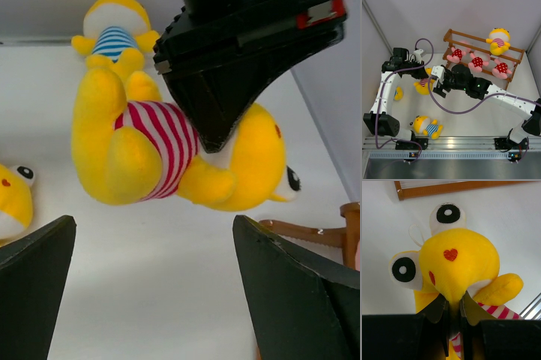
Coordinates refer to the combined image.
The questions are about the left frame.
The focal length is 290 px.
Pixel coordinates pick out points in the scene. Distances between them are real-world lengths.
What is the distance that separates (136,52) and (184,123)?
311 mm

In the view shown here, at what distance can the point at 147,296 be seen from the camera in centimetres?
41.8

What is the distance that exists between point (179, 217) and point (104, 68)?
32.7cm

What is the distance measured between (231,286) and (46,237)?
1.328ft

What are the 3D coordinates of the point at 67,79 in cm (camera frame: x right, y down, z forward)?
(-19.7, -17.7, 50.3)

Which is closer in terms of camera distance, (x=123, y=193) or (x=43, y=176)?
(x=123, y=193)

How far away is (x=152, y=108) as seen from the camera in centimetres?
20.2

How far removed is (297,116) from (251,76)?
0.52m

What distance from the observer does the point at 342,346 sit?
67 mm

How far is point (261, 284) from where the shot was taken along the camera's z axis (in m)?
0.11

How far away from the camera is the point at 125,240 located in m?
0.44

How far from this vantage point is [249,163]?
216mm

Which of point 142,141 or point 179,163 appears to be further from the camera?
point 179,163

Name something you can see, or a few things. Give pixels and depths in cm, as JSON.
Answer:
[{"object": "pink-striped shirt", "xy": [176, 142], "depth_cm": 20.1}, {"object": "brown wooden shelf", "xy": [307, 229], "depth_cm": 49.7}]

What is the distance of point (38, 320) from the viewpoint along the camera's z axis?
0.334 feet

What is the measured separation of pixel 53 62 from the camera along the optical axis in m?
0.51

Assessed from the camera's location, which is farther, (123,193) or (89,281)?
(89,281)

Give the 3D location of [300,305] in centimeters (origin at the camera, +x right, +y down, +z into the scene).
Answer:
(3.3, 3.4, 8.2)
